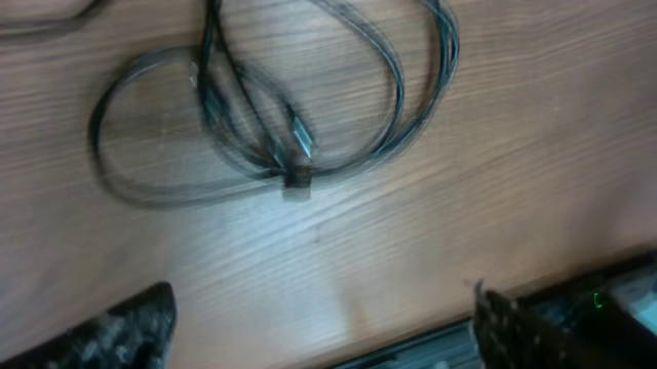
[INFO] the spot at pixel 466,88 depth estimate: 0.234m.
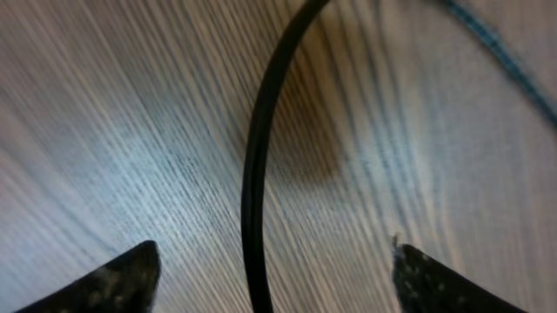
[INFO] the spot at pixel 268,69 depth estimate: 0.114m.
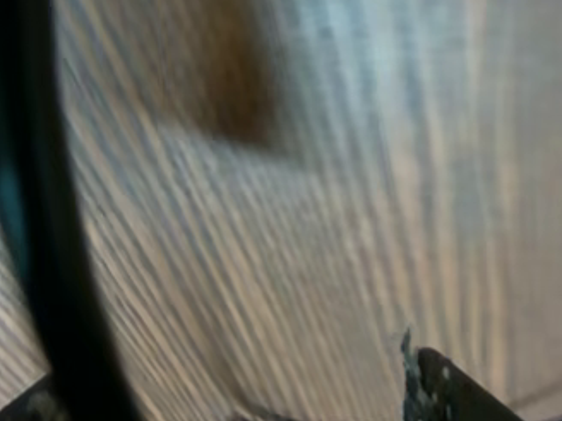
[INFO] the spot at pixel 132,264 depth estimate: 0.135m.
